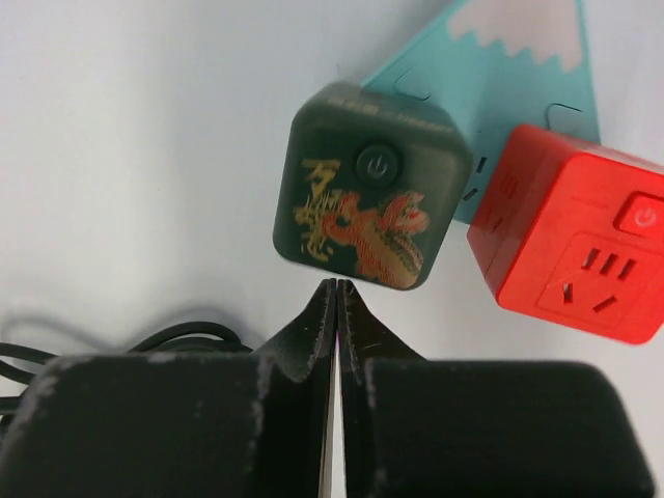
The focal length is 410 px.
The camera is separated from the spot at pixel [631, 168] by 12.6 cm.
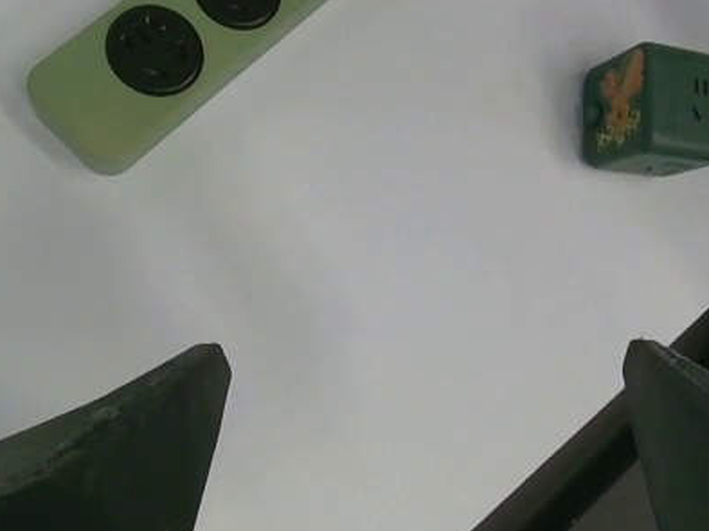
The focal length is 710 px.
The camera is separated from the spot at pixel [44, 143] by 30.7 cm.
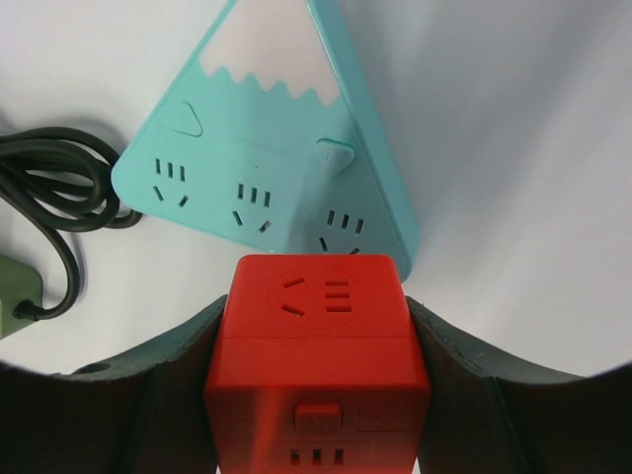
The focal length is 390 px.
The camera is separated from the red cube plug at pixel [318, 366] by 9.8 cm.
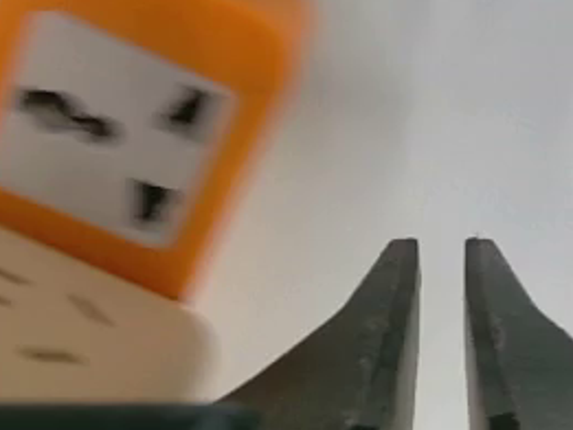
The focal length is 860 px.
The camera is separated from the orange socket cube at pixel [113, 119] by 15.0 cm.
